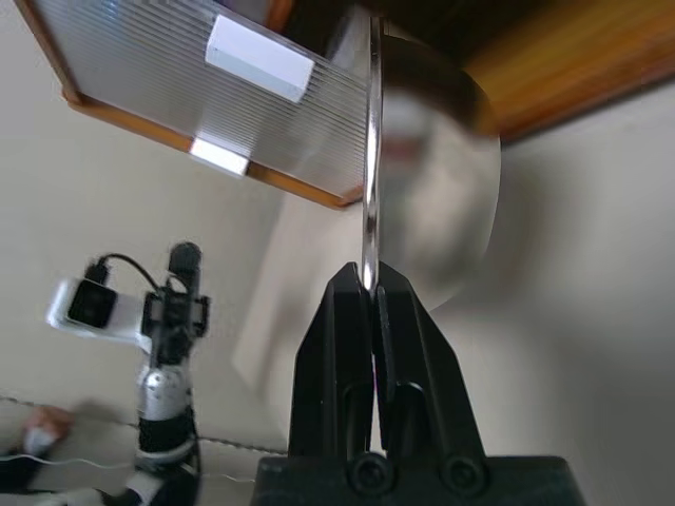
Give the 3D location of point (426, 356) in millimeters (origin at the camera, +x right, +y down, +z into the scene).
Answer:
(17, 19, 73)

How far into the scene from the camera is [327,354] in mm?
75

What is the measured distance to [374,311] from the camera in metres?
0.085

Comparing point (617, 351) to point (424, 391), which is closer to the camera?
point (424, 391)

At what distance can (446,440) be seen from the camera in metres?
0.064

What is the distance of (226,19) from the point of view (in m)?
0.226

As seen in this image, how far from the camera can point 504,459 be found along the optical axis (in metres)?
0.060

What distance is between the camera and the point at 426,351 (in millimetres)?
74

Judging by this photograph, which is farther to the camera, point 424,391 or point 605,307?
point 605,307

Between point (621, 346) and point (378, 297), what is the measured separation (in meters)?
0.134

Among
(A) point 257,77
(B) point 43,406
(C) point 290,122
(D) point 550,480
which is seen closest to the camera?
(D) point 550,480

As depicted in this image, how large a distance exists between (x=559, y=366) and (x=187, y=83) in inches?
12.07

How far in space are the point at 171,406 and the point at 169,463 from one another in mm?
58

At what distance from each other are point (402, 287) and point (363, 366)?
22mm

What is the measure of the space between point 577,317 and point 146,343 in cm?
37.9

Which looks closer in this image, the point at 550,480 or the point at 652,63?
the point at 550,480

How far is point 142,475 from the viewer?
413 millimetres

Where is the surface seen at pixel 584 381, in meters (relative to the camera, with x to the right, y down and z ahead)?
(0.107, 0.055, 0.173)

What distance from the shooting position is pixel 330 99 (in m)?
0.278

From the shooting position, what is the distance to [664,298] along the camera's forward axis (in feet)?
0.498

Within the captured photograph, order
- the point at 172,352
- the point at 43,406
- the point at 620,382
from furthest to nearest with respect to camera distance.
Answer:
1. the point at 43,406
2. the point at 172,352
3. the point at 620,382

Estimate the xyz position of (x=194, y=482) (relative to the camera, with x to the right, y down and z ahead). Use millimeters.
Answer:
(-142, 241, 429)

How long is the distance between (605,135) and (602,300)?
3.08 inches
